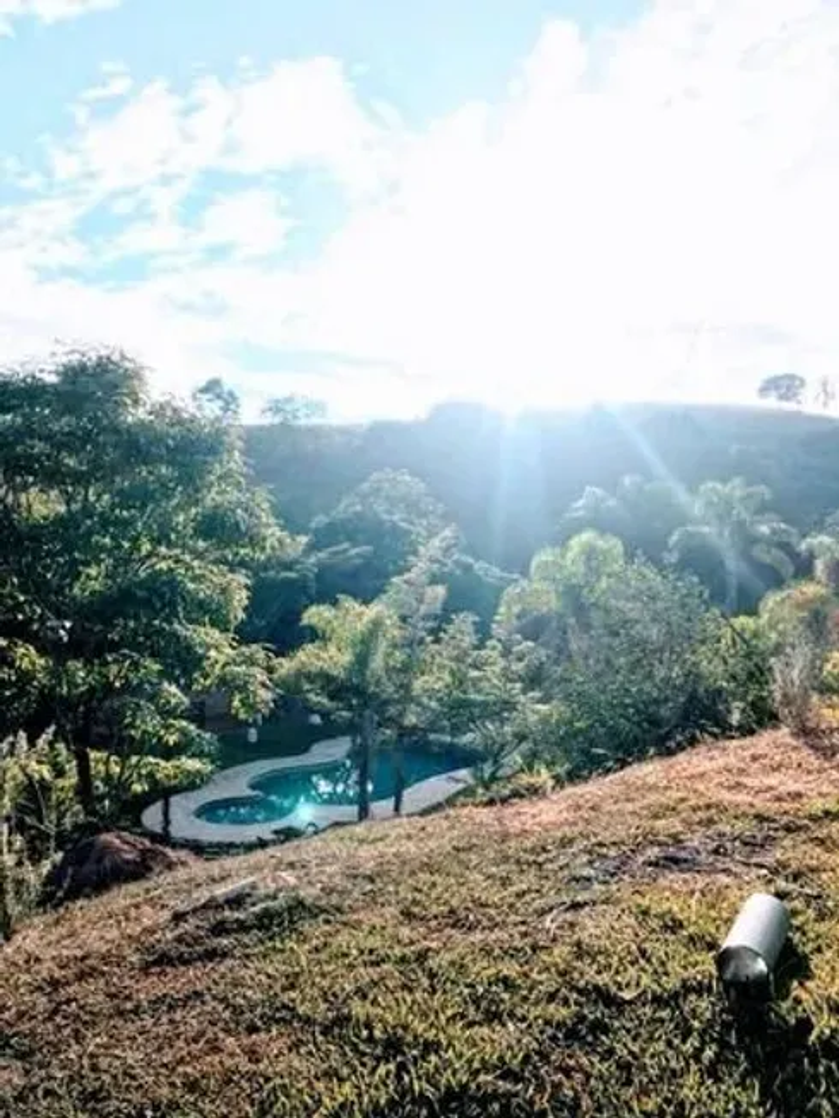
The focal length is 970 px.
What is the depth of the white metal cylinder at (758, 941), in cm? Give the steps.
Endpoints: (773, 894), (733, 988)
True size ≈ 31.8 cm
Apparent size = sqrt((773 - 733)^2 + (988 - 894)^2) = 102 px
Depth = focal length * true size / apparent size = 970 * 31.8 / 102 = 302.4 cm
